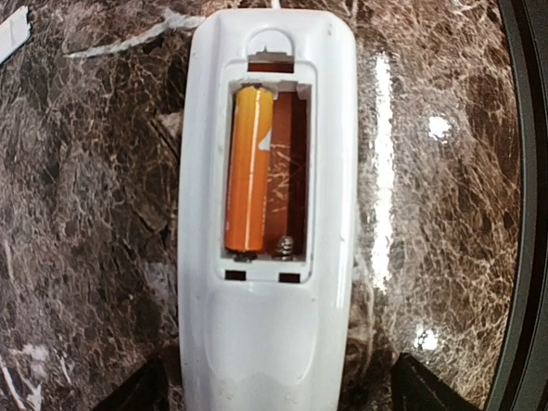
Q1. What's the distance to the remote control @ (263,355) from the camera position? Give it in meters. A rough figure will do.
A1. 0.08 meters.

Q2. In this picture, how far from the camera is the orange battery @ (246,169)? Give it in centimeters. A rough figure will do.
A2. 8 centimeters.

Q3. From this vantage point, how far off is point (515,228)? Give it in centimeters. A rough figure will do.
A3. 10 centimeters.

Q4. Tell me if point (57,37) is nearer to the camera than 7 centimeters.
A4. No.

